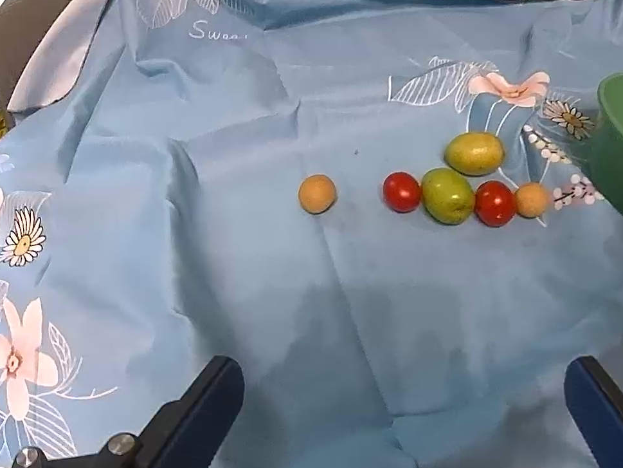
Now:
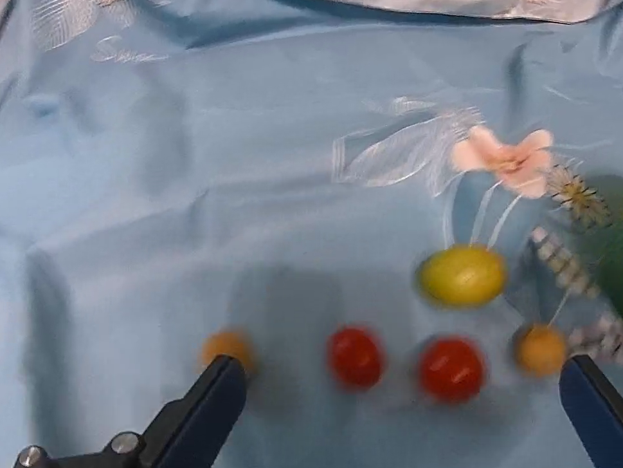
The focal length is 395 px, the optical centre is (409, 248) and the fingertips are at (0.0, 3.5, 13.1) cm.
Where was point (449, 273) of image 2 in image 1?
[466, 150]
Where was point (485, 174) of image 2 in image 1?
[493, 95]
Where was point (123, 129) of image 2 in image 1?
[232, 75]
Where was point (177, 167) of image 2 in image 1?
[279, 94]
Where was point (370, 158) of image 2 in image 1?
[411, 88]
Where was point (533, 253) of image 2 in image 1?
[525, 139]
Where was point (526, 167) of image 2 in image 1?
[525, 93]
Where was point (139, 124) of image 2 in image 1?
[247, 71]
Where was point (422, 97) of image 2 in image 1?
[451, 57]
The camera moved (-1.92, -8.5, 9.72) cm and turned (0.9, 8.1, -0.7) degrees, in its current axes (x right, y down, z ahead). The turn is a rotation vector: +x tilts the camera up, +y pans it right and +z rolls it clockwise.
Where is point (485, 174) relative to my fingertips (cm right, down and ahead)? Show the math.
Same point in image 1: (493, 95)
Lens distortion: too large to triangulate
Estimated depth ≈ 24.4 cm
Right of the camera ≈ 4.9 cm
Down from the camera ≈ -4.7 cm
Offset = (right, down, depth) - fingertips = (4.9, -4.7, 24.4) - (0.0, 3.5, 13.1) = (4.9, -8.2, 11.3) cm
Would the fingertips close on that exact spot? no
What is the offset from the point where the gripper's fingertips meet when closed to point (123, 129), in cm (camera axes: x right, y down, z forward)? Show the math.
Same point in image 1: (232, 75)
Lens distortion: too large to triangulate
Estimated depth ≈ 20.0 cm
Right of the camera ≈ -18.7 cm
Down from the camera ≈ -7.8 cm
Offset = (right, down, depth) - fingertips = (-18.7, -7.8, 20.0) - (0.0, 3.5, 13.1) = (-18.7, -11.3, 6.9) cm
Would the fingertips close on that exact spot? no
